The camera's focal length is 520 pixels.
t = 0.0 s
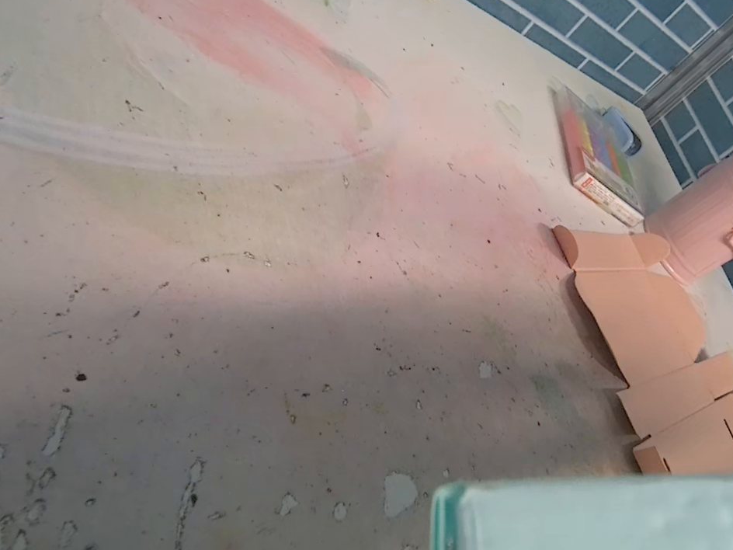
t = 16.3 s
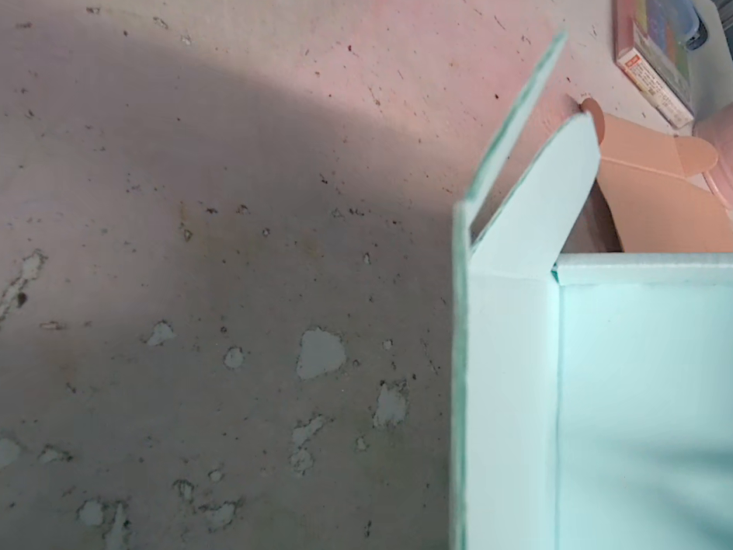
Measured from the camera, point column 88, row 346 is 7 in away.
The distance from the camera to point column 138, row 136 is 8 in.
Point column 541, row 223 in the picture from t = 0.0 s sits 17 in from the camera.
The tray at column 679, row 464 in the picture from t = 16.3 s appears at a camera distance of 8 in.
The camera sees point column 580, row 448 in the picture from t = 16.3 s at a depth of 8 in.
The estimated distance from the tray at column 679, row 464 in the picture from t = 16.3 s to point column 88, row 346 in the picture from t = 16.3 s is 9 in.
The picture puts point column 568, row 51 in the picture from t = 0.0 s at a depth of 29 in.
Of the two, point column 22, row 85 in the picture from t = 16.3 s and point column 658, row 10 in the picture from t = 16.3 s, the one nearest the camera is point column 22, row 85 in the picture from t = 16.3 s.
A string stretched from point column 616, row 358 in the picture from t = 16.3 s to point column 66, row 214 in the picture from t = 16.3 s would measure 8 in.
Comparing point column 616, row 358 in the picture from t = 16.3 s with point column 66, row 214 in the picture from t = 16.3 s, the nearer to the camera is point column 66, row 214 in the picture from t = 16.3 s.
